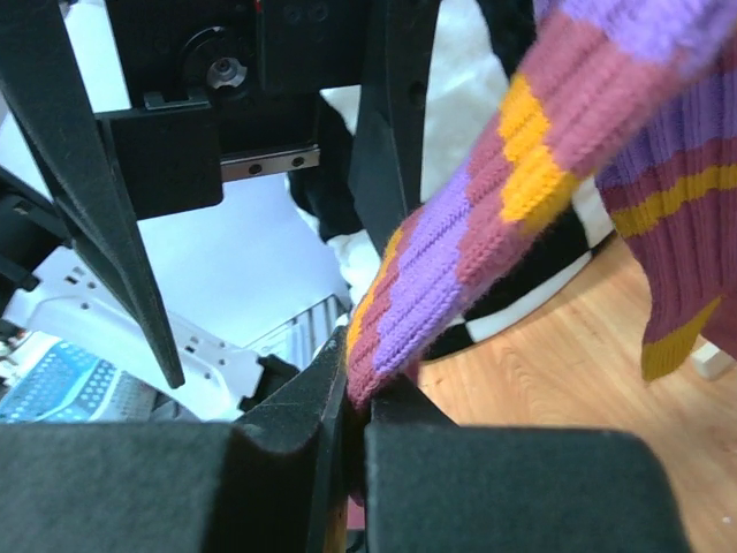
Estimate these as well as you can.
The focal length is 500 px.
Question: the depth at the surface at (242, 32)?
Answer: 176 mm

Question: Of the surface at (280, 73) and the surface at (21, 252), which one is farther from the camera?
Answer: The surface at (21, 252)

Question: What's the distance between the surface at (280, 73) and the surface at (153, 100)?
Answer: 45 mm

Question: Estimate, in the real 3D scene, the distance from the surface at (54, 320) to the surface at (466, 356).
Answer: 390 mm

Question: Estimate the camera's range to the surface at (153, 100).
Answer: 174 mm

Question: Is the surface at (410, 84) or is the surface at (466, 356) the farther one from the camera?
Answer: The surface at (466, 356)

Question: At what distance from the camera does the surface at (54, 320) appear?
Answer: 378 mm

